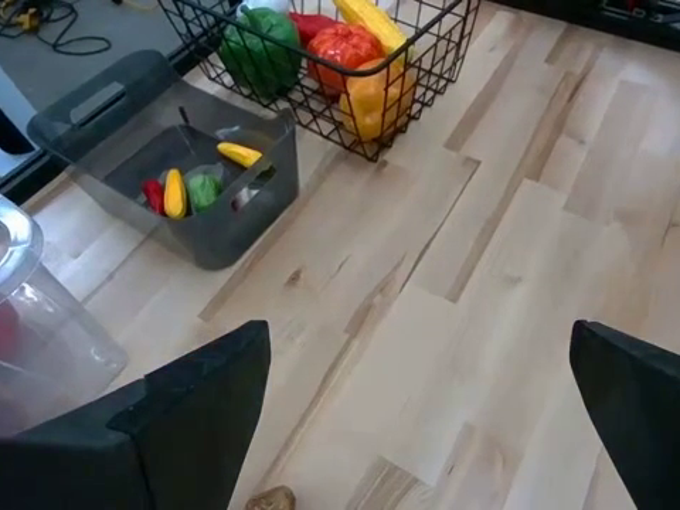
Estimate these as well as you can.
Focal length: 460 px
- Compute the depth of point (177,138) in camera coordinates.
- Roughly 495 millimetres
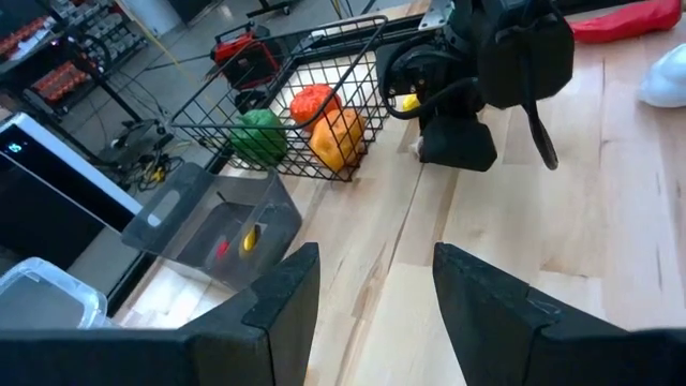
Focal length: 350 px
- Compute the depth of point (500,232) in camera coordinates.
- Roughly 328 millimetres
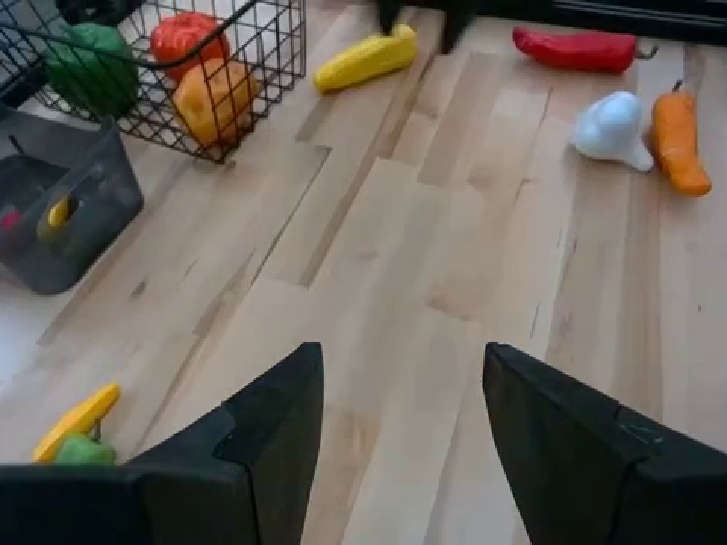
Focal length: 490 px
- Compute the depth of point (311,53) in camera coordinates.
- Roughly 568 millimetres
